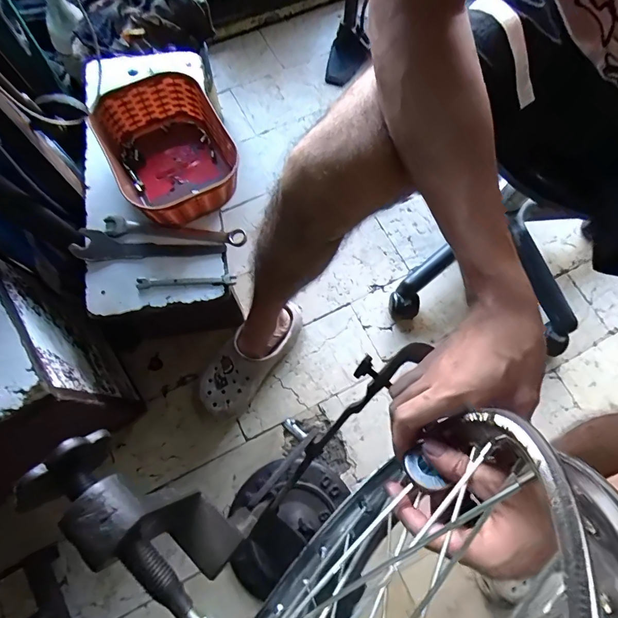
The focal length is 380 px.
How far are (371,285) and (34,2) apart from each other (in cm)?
94.2

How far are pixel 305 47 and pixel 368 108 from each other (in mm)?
807

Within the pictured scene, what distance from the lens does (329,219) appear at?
13.47 inches

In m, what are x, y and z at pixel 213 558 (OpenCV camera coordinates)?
(-0.085, 0.221, 0.339)

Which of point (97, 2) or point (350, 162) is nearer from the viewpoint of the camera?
point (350, 162)

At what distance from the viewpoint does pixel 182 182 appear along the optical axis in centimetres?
57.8

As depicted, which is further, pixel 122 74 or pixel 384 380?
pixel 122 74

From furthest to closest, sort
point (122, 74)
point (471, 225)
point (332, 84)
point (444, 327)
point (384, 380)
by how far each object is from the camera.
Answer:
point (332, 84) → point (444, 327) → point (122, 74) → point (384, 380) → point (471, 225)

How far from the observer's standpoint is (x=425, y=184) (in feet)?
0.930

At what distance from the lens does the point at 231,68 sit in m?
0.945

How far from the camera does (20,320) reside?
463 millimetres

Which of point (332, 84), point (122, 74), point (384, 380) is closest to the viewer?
point (384, 380)

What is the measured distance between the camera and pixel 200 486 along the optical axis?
2.205 feet

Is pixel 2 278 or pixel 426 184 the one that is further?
pixel 2 278

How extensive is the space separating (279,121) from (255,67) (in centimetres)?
16.3

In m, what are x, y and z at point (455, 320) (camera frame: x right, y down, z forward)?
(0.301, 0.023, 0.787)

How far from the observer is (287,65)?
3.132 ft

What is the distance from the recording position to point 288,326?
0.723m

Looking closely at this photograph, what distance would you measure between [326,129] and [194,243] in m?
0.302

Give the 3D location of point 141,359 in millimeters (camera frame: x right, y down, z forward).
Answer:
(-321, 97, 732)

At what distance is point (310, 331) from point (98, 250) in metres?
0.397

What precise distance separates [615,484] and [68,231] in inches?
25.53

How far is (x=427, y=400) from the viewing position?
28.3 centimetres
